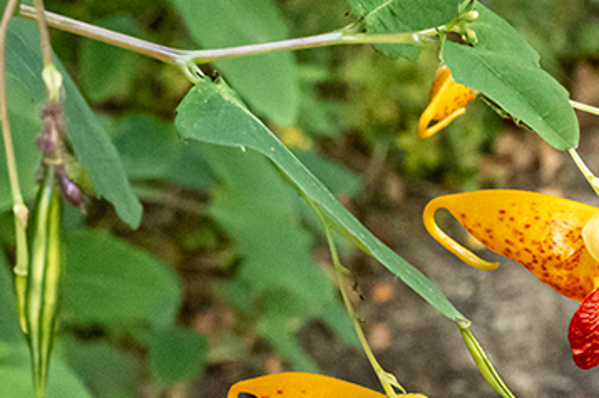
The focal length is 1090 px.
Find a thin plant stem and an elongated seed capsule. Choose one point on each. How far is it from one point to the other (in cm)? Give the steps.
Thin plant stem: pixel (231, 51), depth ≈ 10.2 cm
Elongated seed capsule: pixel (44, 280), depth ≈ 8.8 cm
Gap in the image plane ≈ 2.6 cm
Depth gap = 10.2 − 8.8 = 1.4 cm
Straight-line distance = √(gap in the image plane² + depth gap²) = √(2.6² + 1.4²) = 3.0 cm
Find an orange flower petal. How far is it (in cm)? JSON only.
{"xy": [527, 234], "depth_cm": 11.6}
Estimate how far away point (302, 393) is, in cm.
11.9
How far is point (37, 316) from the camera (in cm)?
8.9
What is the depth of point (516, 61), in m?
0.10
